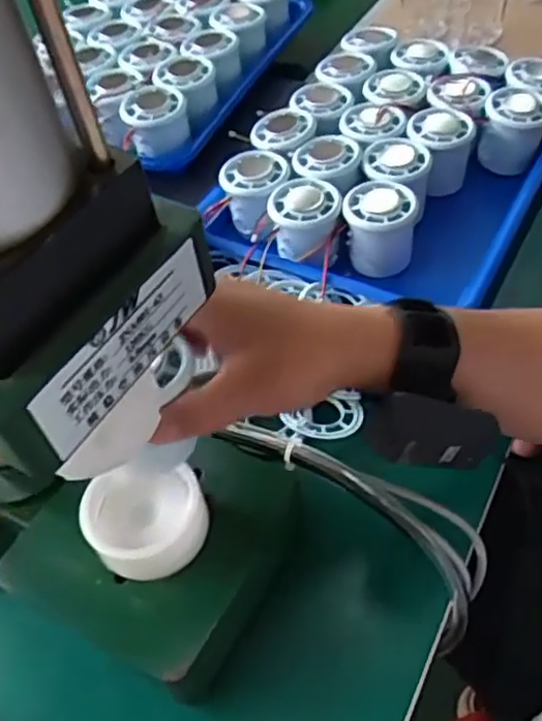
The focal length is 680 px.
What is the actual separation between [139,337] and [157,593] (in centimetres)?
18.8

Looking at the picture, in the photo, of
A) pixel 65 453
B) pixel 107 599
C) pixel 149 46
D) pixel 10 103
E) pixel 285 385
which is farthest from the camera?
pixel 149 46

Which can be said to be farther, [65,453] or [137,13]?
[137,13]

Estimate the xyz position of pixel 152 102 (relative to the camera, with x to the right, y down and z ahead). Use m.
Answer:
(-0.103, -0.227, 0.605)

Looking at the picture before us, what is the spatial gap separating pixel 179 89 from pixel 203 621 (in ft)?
1.53

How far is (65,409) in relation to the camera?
0.20 meters

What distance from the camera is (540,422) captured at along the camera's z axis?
40.6cm

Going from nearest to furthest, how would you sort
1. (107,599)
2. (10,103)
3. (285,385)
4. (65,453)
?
(10,103) < (65,453) < (285,385) < (107,599)

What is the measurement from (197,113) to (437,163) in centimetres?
22.4

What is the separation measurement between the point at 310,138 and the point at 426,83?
0.466 feet

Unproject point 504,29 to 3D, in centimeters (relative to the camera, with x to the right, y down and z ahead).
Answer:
(28.2, -40.1, 80.5)

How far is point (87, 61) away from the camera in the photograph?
66.7 centimetres

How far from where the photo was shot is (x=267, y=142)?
1.914 feet

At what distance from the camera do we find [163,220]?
0.752 feet

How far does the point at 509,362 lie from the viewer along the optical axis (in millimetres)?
382

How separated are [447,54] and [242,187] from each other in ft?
0.95

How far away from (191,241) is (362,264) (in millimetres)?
330

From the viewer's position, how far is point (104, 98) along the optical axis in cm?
62.2

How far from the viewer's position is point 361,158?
558mm

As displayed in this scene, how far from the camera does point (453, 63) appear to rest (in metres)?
0.65

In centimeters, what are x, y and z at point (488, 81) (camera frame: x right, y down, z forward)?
(20.5, -26.3, 62.7)

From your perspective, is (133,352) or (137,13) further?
(137,13)
